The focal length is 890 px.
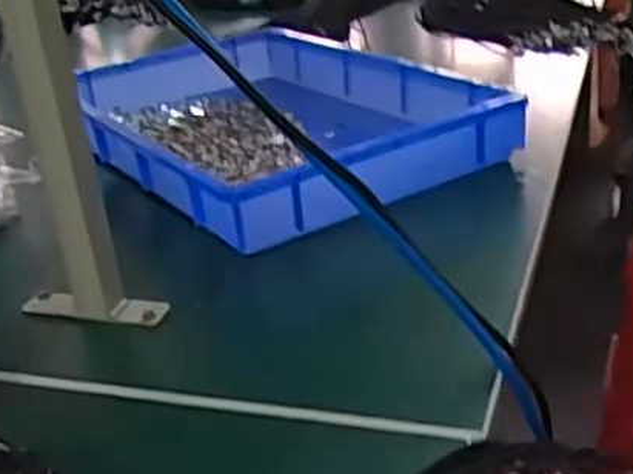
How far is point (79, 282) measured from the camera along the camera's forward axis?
711 mm

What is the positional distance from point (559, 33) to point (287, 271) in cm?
74.0

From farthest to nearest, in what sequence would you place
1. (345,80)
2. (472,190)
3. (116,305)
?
(345,80), (472,190), (116,305)

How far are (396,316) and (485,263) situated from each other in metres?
0.14

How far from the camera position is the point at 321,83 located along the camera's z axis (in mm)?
1257

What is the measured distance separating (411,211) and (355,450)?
249 mm

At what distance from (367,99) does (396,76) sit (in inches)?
3.65

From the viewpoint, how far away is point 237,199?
30.76 inches

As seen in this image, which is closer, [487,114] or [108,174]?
[487,114]

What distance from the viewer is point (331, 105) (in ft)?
3.90

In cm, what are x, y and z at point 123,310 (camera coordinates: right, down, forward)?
(-15.7, 6.0, 72.9)

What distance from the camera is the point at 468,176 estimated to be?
0.94 m

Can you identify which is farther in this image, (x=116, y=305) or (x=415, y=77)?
(x=415, y=77)

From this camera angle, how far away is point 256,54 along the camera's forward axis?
131.6cm

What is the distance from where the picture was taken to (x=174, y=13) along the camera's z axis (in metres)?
0.55

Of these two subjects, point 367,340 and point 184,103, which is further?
point 184,103

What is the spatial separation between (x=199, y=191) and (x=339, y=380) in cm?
22.3

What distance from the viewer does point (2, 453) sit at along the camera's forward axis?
0.52m

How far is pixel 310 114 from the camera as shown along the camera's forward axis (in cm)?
116.2

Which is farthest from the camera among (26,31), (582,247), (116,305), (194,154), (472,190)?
(582,247)

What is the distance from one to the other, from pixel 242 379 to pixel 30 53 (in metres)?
0.34

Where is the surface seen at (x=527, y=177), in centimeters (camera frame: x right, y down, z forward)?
(22.8, -6.4, 95.5)

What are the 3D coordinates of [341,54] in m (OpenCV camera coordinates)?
(0.033, -0.246, 1.196)
